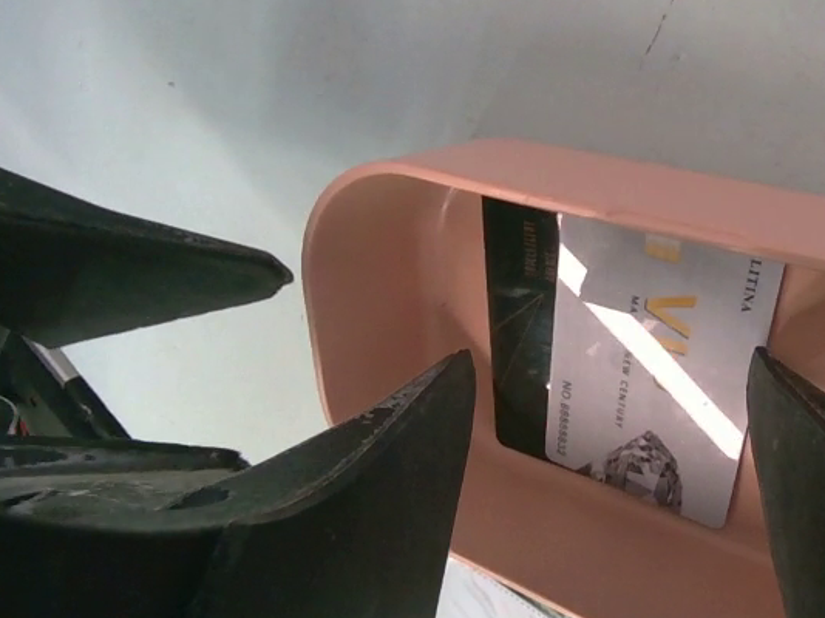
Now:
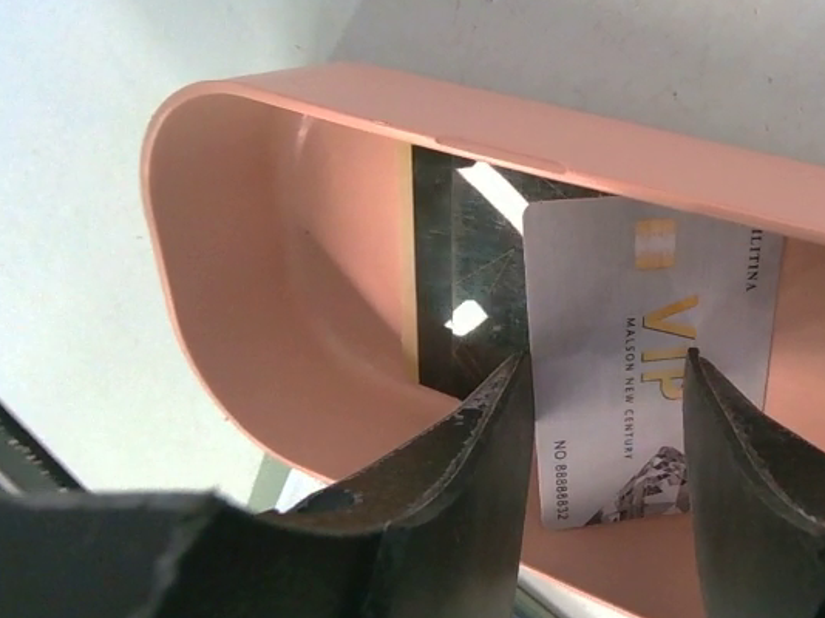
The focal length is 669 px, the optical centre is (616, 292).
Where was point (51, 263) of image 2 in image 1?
[188, 343]
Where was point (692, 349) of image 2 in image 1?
moved
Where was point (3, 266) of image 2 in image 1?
[143, 346]
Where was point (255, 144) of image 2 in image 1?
[406, 217]
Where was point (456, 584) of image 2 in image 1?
on the gripper
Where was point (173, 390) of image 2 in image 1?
hidden
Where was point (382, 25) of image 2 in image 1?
[544, 88]
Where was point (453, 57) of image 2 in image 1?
[621, 117]
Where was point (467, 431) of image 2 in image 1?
on the gripper
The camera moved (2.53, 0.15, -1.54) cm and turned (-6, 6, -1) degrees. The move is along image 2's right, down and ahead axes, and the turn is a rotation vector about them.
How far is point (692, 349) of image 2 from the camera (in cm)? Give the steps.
In image 1: it moved, so can't triangulate
Depth ≈ 14.4 cm
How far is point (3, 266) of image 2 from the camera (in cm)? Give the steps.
In image 1: (143, 346)
Lens distortion: too large to triangulate
Depth ≈ 27.6 cm
